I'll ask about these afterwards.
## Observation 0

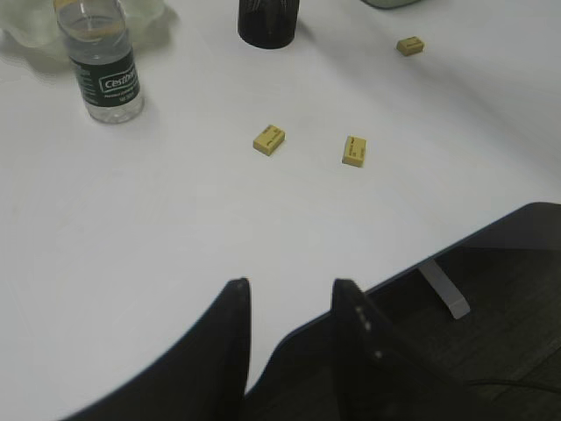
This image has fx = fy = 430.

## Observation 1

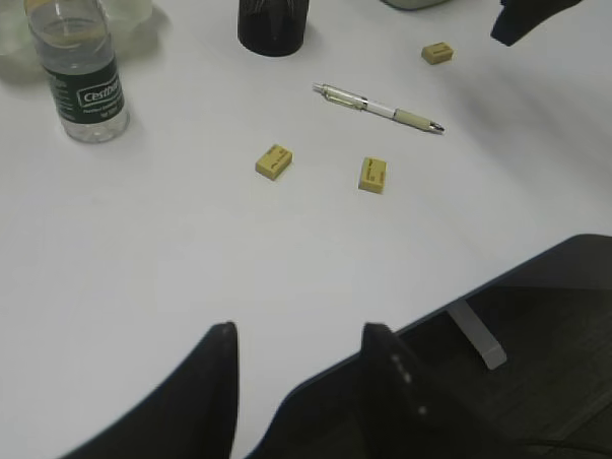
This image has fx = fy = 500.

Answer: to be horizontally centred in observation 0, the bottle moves right.
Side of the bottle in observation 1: left.
